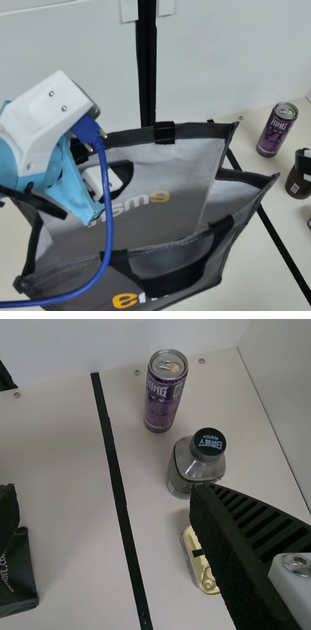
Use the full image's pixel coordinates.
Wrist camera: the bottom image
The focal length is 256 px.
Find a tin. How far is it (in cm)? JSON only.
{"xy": [200, 563], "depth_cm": 36.5}
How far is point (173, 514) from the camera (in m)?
0.436
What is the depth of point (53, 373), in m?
0.518
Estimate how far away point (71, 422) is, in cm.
50.3
